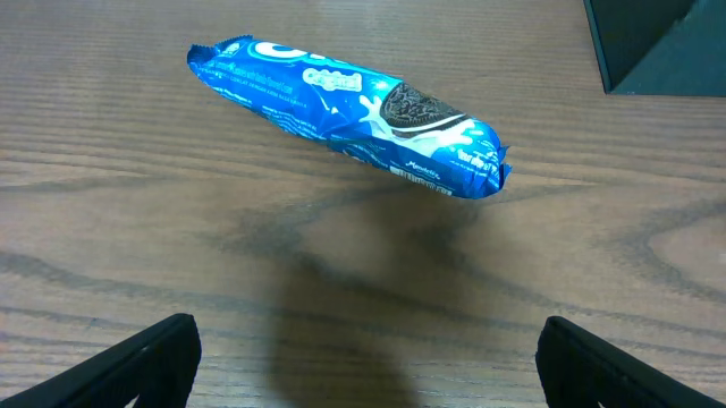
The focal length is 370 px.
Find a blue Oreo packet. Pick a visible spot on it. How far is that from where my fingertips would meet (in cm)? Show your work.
Where the fingertips would meet: pixel (362, 334), depth ≈ 9.5 cm
Blue Oreo packet: pixel (336, 102), depth ≈ 19.4 cm
Ahead = object depth - fingertip depth = 19.4 - 9.5 = 9.9 cm
Right of the fingertips ≈ -1.5 cm
Down from the fingertips ≈ -8.8 cm
Straight-line distance = √(ahead² + right² + down²) = √(9.9² + (-1.5)² + (-8.8)²) = 13.3 cm
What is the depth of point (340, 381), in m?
0.180
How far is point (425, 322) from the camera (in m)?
0.190
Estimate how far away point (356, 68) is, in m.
0.201
